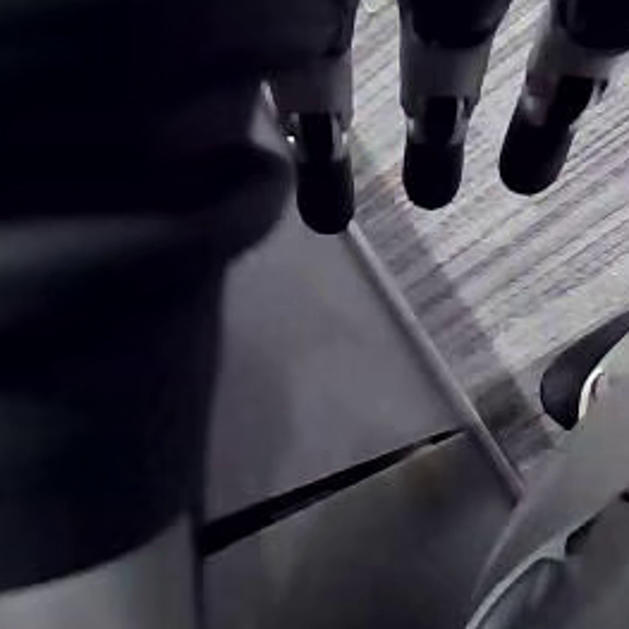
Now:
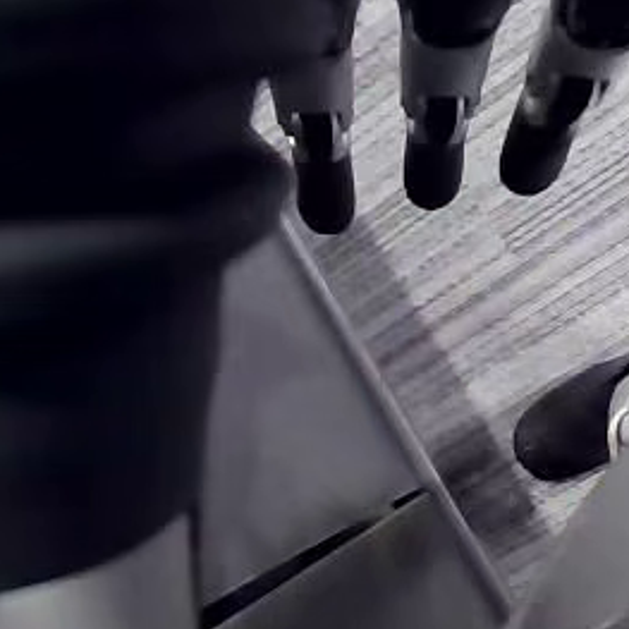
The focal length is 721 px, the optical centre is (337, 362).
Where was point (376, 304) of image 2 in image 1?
[400, 262]
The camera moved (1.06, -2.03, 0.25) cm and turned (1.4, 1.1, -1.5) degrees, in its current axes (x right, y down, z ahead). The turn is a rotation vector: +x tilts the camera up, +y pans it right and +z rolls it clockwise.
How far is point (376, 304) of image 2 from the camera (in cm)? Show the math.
In image 1: (400, 262)
Lens distortion: small
Corrected for the turn = (400, 262) rotated by (-1.4, -1.1, 1.5) degrees = (388, 282)
Shift in y = 282 - 304 = -22 px
Pixels from centre = 282 - 362 = -80 px
Depth = (focal length * move down - pixels from centre * move ahead) / shift = (721 * (-2.03) - (-80) * 0.25) / (-22) = (-1463.63 - (-20)) / (-22) = -1443.63 / (-22) = 65.6 cm
